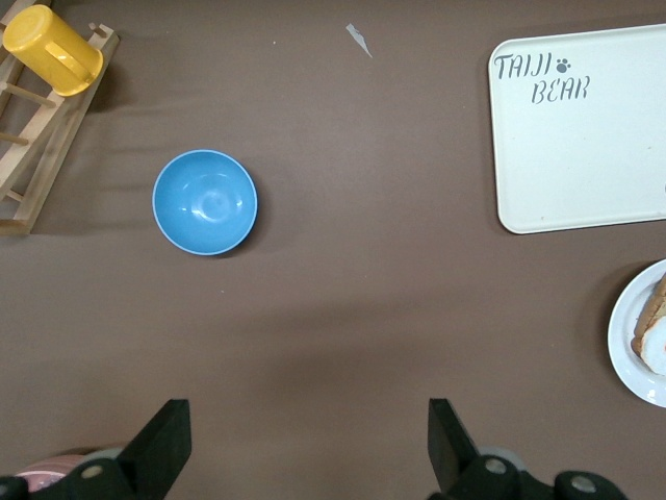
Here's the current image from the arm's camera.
the empty blue bowl breadth:
13 cm
the wooden rack camera distance:
55 cm
depth to the yellow cup:
44 cm
